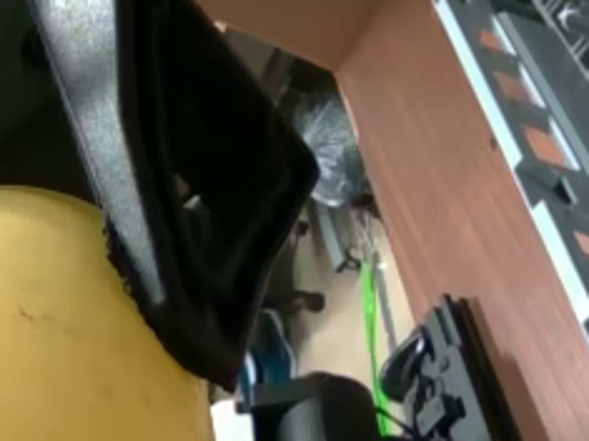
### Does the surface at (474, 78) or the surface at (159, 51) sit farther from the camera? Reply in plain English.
In this photo, of the surface at (474, 78) and the surface at (159, 51), the more distant one is the surface at (474, 78).

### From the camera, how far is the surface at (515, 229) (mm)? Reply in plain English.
The camera is separated from the surface at (515, 229) by 554 mm.

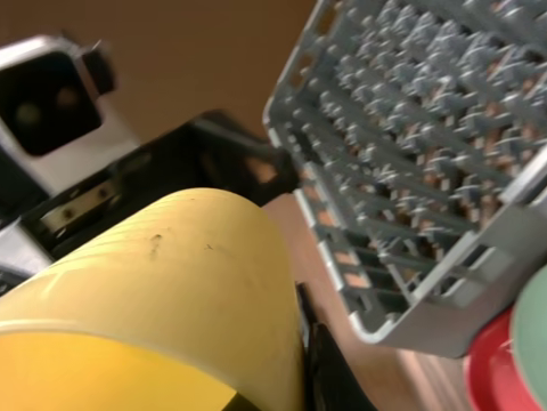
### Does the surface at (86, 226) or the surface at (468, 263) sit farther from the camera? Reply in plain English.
In this photo, of the surface at (86, 226) and the surface at (468, 263), the more distant one is the surface at (468, 263).

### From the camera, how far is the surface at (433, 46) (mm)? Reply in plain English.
The camera is separated from the surface at (433, 46) by 446 mm.

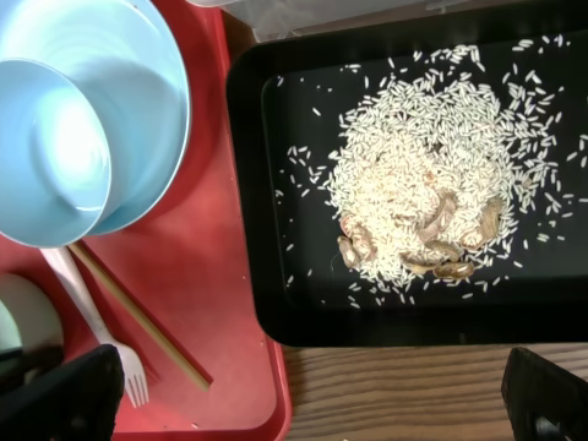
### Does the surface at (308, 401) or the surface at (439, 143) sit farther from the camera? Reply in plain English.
In this photo, of the surface at (308, 401) and the surface at (439, 143), the more distant one is the surface at (308, 401).

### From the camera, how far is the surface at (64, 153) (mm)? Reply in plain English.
The camera is separated from the surface at (64, 153) by 307 mm.

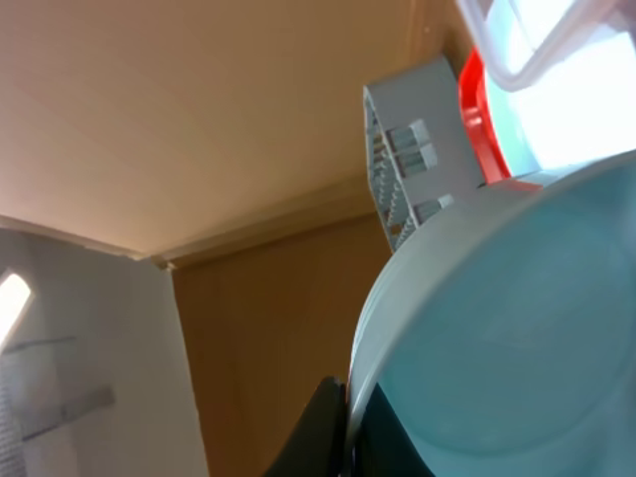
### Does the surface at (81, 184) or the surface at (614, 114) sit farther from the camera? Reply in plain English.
In this photo, of the surface at (81, 184) and the surface at (614, 114), the more distant one is the surface at (81, 184).

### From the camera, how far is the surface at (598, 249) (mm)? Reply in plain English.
The camera is separated from the surface at (598, 249) by 106 mm.

